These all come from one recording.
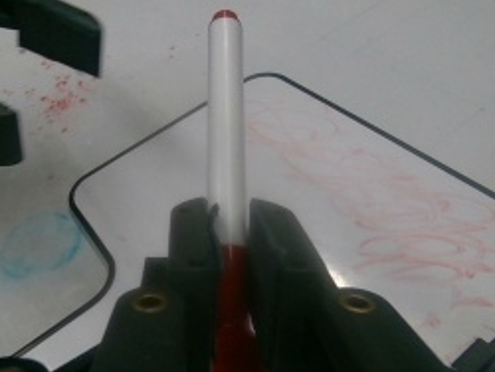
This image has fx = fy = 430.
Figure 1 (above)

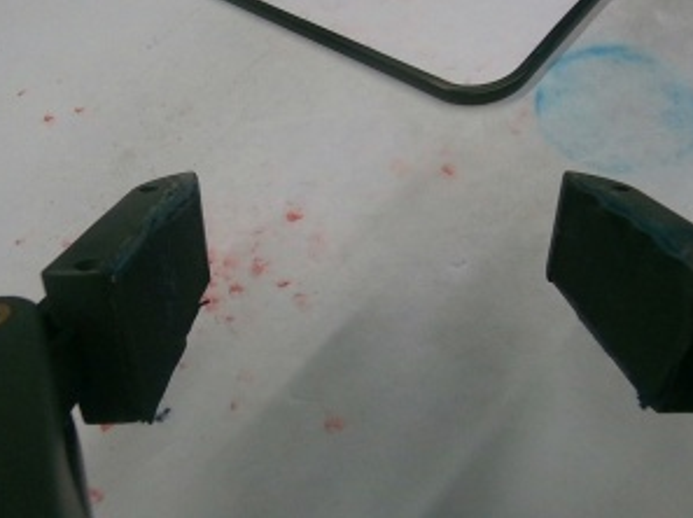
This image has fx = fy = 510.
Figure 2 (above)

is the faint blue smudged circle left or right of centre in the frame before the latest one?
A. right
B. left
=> B.
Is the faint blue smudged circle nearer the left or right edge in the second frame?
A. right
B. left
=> A.
